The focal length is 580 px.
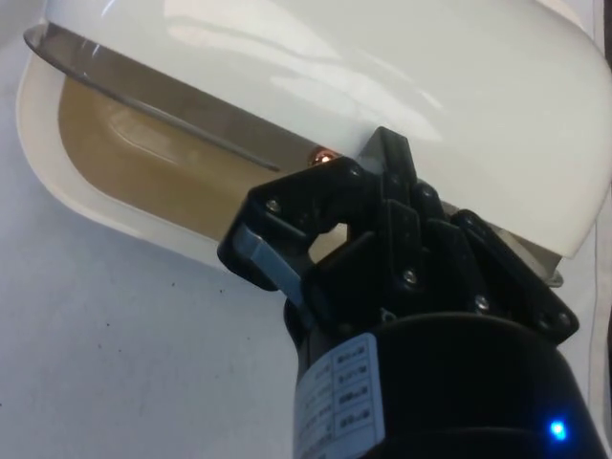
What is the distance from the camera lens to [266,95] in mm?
264

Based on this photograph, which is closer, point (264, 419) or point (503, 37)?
point (503, 37)

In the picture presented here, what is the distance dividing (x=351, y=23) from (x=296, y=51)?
0.093 feet

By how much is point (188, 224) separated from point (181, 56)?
176mm

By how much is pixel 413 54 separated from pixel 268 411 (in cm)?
44.4

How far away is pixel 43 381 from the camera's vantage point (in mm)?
570

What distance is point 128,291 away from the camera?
549 millimetres

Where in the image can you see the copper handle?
[324,156]

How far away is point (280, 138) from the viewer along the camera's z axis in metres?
0.272

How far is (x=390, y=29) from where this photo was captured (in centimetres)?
27.1

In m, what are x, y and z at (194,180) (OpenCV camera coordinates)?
(-0.100, -0.053, 0.513)

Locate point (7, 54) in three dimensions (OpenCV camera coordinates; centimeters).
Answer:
(-23.9, -14.7, 46.5)

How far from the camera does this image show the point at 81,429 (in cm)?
59.4

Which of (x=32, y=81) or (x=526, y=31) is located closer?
(x=526, y=31)

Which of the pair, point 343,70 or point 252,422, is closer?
point 343,70

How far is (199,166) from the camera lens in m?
0.518

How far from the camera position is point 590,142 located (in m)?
0.295
